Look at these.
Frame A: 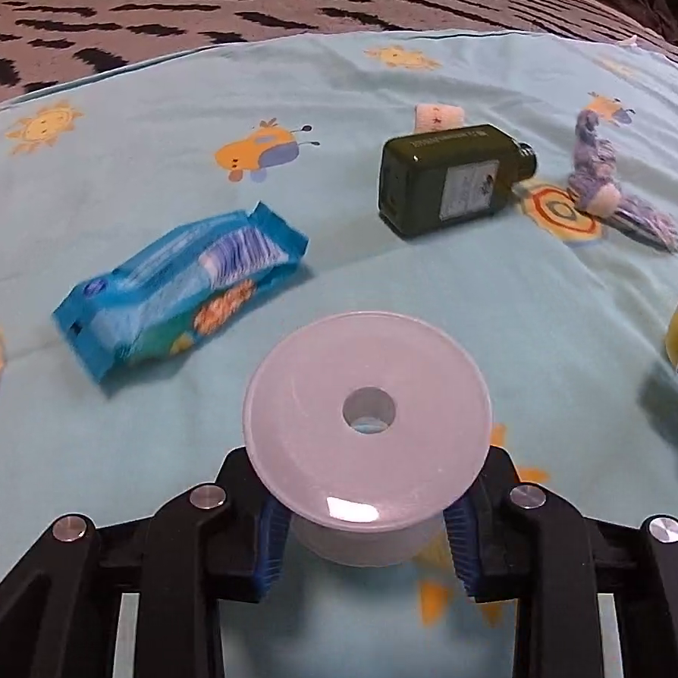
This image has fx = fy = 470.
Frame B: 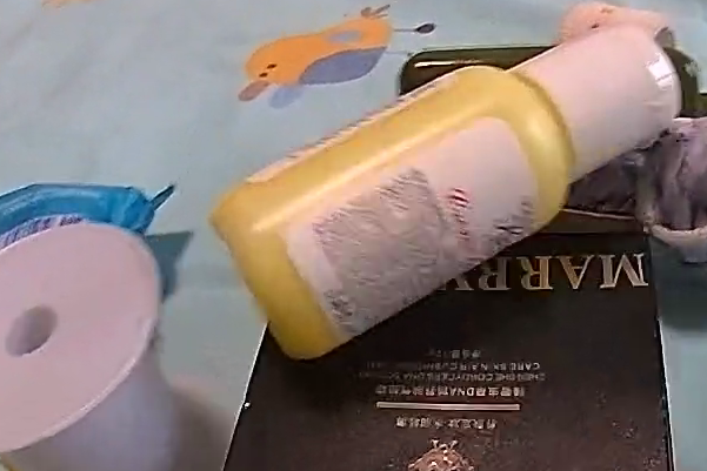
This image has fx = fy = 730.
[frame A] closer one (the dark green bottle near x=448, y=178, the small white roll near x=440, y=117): the dark green bottle
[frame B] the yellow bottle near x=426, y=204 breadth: 2.9 cm
